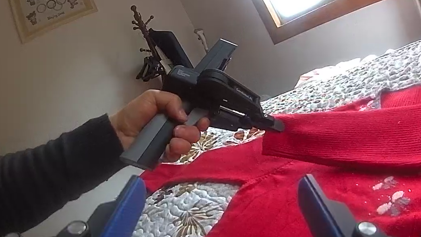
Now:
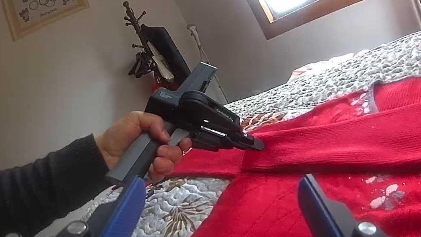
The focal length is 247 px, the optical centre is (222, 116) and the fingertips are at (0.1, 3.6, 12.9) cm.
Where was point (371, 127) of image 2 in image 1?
[378, 133]
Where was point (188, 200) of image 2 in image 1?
[198, 205]
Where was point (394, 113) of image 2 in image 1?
[400, 119]
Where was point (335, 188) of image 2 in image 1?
[343, 194]
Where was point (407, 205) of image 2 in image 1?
[412, 211]
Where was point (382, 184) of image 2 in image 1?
[389, 191]
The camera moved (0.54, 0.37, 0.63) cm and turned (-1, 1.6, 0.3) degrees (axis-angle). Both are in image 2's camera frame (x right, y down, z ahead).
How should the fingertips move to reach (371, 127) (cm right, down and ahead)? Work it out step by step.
Same point in image 1: (378, 133)
Lens distortion: too large to triangulate
Depth by eye ≈ 26.1 cm
Right of the camera ≈ 18.2 cm
Down from the camera ≈ 1.4 cm
From the fingertips = (right, down, depth) − fingertips = (18.2, 1.4, 26.1) − (0.1, 3.6, 12.9) = (18.1, -2.2, 13.2) cm
Between the fingers? no
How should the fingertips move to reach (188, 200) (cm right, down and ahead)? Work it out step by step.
Same point in image 1: (198, 205)
Lens distortion: small
With the camera's turn undone = (198, 205) rotated by (1, -1.6, -0.3) degrees = (192, 201)
Shift in x = 192 − 188 = 4 px, too small to triangulate
Depth by eye ≈ 37.2 cm
Right of the camera ≈ -5.4 cm
Down from the camera ≈ 13.2 cm
From the fingertips = (right, down, depth) − fingertips = (-5.4, 13.2, 37.2) − (0.1, 3.6, 12.9) = (-5.5, 9.6, 24.3) cm
Between the fingers? no
